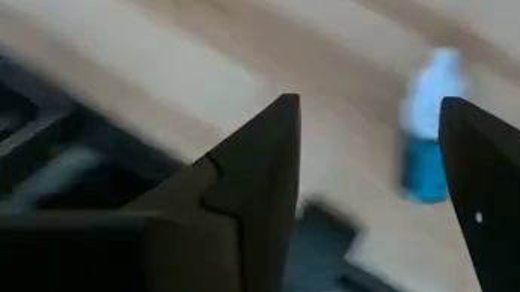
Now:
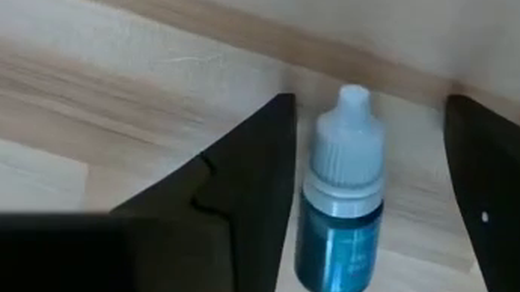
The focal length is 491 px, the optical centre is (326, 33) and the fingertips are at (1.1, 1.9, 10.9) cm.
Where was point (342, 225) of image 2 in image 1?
[431, 144]
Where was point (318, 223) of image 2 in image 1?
[414, 143]
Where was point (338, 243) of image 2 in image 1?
[431, 157]
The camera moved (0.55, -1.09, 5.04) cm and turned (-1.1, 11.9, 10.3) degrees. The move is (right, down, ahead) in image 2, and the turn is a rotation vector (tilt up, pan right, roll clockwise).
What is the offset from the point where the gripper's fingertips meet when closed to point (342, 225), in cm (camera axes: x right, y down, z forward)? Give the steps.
Match in image 1: (431, 144)
Lens distortion: small
With the camera's turn undone = (431, 144) rotated by (1.1, -11.9, -10.3) degrees = (344, 120)
Parallax in y = 120 - 225 = -105 px
Pixels from centre = 120 - 33 = 87 px
Depth = (focal length * move down - pixels from centre * move ahead) / parallax = (491 * (-1.09) - 87 * 5.04) / (-105) = (-535.19 - 438.48) / (-105) = -973.67 / (-105) = 9.3 cm
Right of the camera = (x - centre x) * depth / focal length = (342 - 326) * 9.3 / 491 = 0.3 cm
Down from the camera = (y - centre y) * depth / focal length = (225 - 33) * 9.3 / 491 = 3.6 cm
Offset = (right, down, depth) - fingertips = (0.3, 3.6, 9.3) - (1.1, 1.9, 10.9) = (-0.8, 1.7, -1.6) cm
Is that point where the fingertips would close? maybe
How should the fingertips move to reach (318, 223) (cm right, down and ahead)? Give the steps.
Match in image 1: (414, 143)
Lens distortion: small
With the camera's turn undone = (414, 143) rotated by (1.1, -11.9, -10.3) degrees = (328, 123)
Parallax in y = 123 - 223 = -100 px
Pixels from centre = 123 - 33 = 90 px
Depth = (focal length * move down - pixels from centre * move ahead) / parallax = (491 * (-1.09) - 90 * 5.04) / (-100) = (-535.19 - 453.6) / (-100) = -988.79 / (-100) = 9.9 cm
Right of the camera = (x - centre x) * depth / focal length = (318 - 326) * 9.9 / 491 = -0.2 cm
Down from the camera = (y - centre y) * depth / focal length = (223 - 33) * 9.9 / 491 = 3.8 cm
Offset = (right, down, depth) - fingertips = (-0.2, 3.8, 9.9) - (1.1, 1.9, 10.9) = (-1.3, 1.9, -1.0) cm
Is that point where the fingertips would close? maybe
